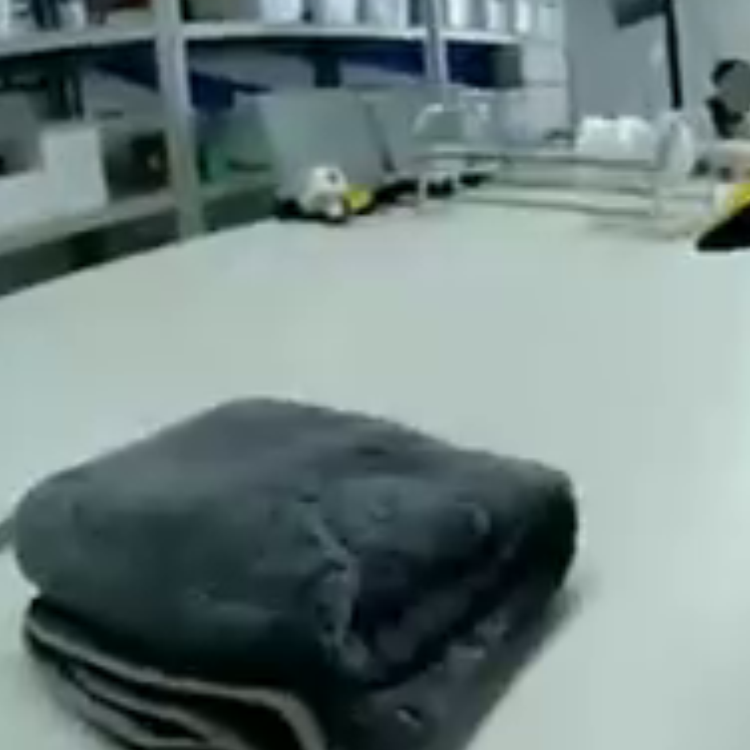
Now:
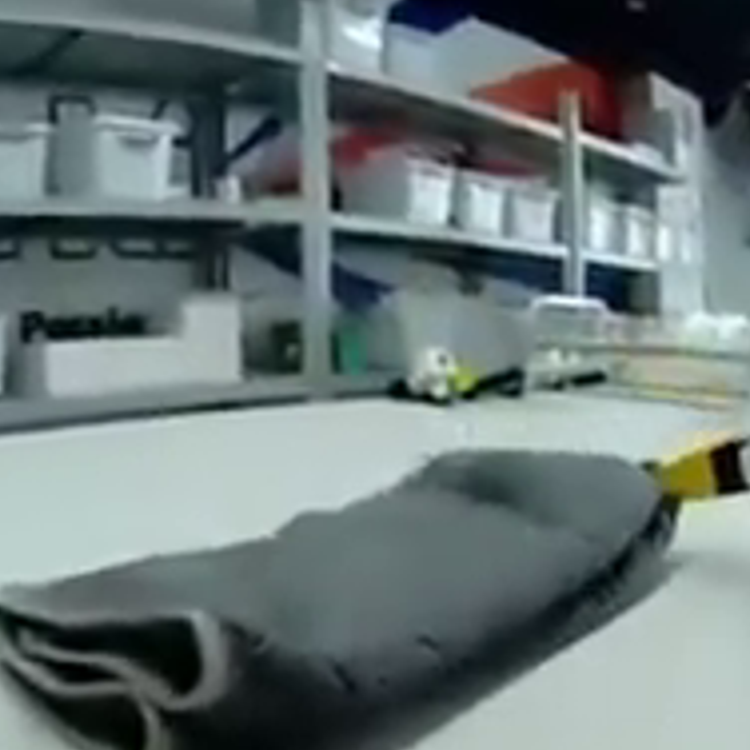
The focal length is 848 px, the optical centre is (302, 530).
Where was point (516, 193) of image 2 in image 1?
out of view
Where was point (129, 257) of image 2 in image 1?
out of view
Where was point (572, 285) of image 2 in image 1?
[434, 65]
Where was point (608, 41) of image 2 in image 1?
out of view
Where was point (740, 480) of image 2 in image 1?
moved
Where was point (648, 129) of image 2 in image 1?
out of view
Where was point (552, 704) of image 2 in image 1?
[574, 653]
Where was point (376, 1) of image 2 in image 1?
out of view
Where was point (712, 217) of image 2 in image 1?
out of view
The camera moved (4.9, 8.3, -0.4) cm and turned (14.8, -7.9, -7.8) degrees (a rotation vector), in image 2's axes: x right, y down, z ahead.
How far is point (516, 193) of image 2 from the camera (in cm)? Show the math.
Same point in image 1: out of view, so can't triangulate
Estimated depth ≈ 335.0 cm
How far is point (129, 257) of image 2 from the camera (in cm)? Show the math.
Same point in image 1: out of view, so can't triangulate
Estimated depth ≈ 294.7 cm
